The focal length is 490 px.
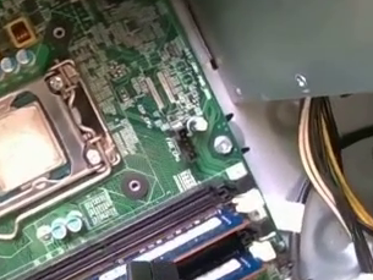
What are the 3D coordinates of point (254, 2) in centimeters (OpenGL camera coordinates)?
(2.1, 4.5, -16.1)

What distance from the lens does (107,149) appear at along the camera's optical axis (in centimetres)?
20.7

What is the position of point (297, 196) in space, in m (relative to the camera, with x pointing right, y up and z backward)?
(0.051, -0.026, -0.238)

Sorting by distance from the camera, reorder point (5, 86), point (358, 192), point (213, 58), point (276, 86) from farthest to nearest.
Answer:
point (358, 192) > point (213, 58) > point (5, 86) > point (276, 86)

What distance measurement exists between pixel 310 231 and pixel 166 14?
12.4cm

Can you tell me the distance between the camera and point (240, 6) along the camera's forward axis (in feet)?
0.567

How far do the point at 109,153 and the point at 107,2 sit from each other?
6.6 cm

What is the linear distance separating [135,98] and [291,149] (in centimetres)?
7.9

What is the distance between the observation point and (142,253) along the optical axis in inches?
7.92

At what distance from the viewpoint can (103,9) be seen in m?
0.208

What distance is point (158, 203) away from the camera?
0.711 feet

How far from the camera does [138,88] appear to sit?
0.698 ft

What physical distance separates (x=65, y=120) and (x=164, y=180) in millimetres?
51

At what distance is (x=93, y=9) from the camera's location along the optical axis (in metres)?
0.207

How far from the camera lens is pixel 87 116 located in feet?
0.673

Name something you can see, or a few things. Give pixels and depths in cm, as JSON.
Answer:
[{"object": "green motherboard", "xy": [85, 16], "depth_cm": 20.6}]

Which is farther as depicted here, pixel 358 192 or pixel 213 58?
pixel 358 192

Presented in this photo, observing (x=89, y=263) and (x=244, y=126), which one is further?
(x=244, y=126)
